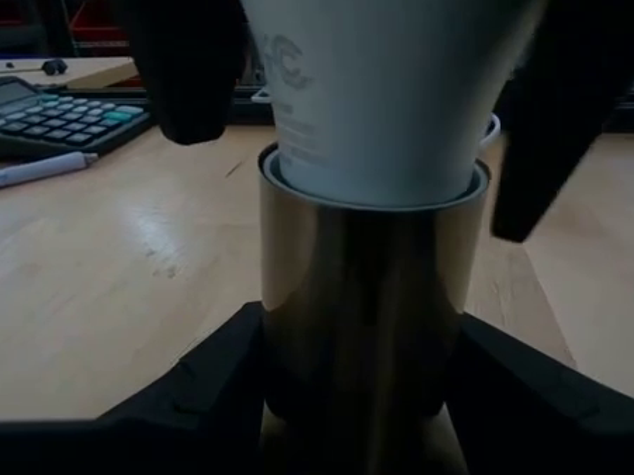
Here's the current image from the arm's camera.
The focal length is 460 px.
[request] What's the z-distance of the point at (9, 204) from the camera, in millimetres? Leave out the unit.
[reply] 274
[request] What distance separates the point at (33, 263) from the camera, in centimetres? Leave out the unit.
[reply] 21.0
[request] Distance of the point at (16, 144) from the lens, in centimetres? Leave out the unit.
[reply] 33.1
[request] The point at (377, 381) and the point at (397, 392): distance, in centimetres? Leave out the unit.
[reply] 0.6
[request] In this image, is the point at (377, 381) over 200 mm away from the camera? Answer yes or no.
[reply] no
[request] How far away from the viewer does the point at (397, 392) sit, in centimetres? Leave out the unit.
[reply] 8.6
